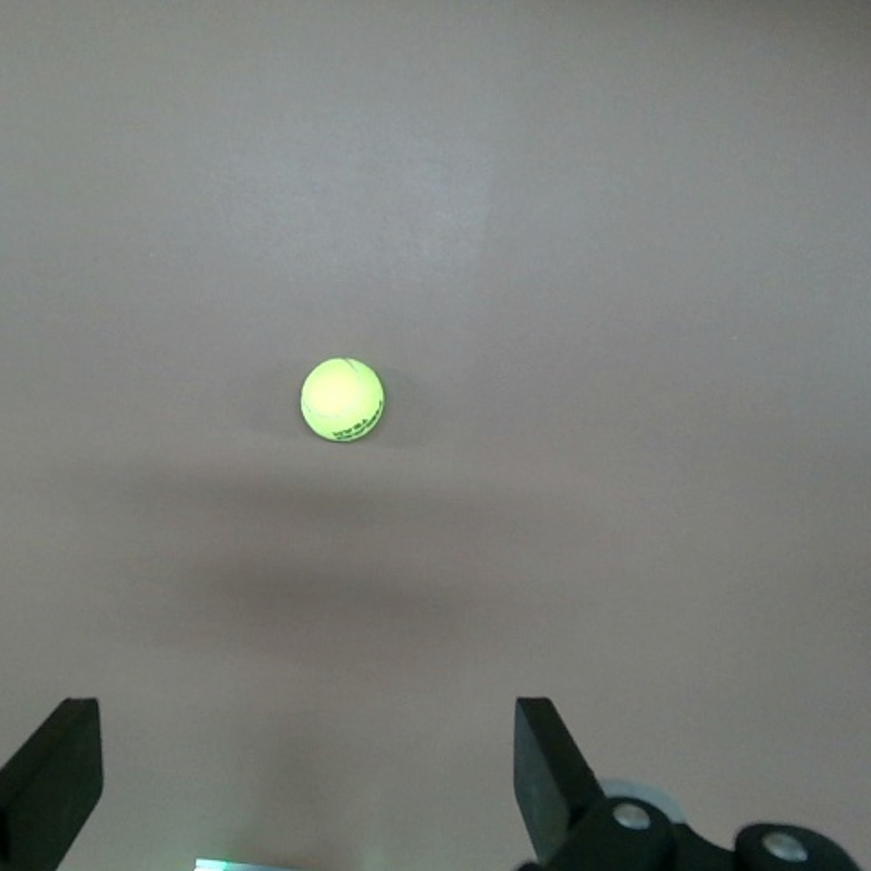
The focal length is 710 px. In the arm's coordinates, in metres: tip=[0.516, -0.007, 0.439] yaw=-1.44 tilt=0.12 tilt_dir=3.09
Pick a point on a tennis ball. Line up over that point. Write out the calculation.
Tennis ball: at (342, 398)
Where the gripper would land: (351, 422)
Error right in the picture ≈ -0.007 m
Error up in the picture ≈ 0.019 m
Picture right, in the arm's axes = (cos(yaw), sin(yaw)) = (cos(-1.44), sin(-1.44)) = (0.130, -0.991)
Picture up, in the arm's axes = (-sin(yaw), cos(yaw)) = (0.991, 0.130)
Move = error right × picture right + error up × picture up = -0.007 × (0.130, -0.991) + 0.019 × (0.991, 0.130) = (0.018, 0.009) m
Target = tip + move = (0.516, -0.007) + (0.018, 0.009) = (0.534, 0.002) m
Length of the move = √(0.018² + 0.009²) = 0.02012 m
Already lined up (within 0.02 m)? 0.02012 ≥ 0.02, so no
